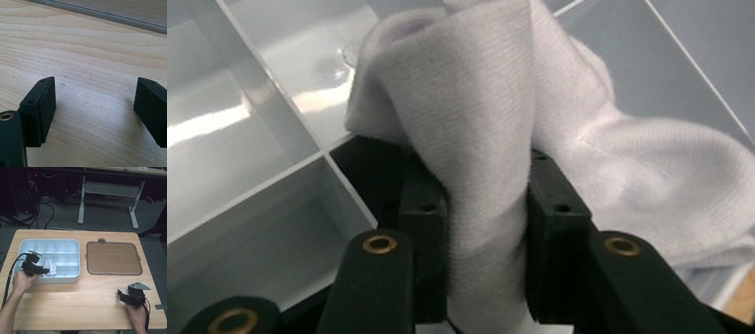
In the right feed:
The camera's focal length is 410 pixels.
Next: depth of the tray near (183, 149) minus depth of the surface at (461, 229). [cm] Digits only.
11.9
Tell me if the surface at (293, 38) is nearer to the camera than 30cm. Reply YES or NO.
YES
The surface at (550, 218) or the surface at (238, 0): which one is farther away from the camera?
surface at (238, 0)
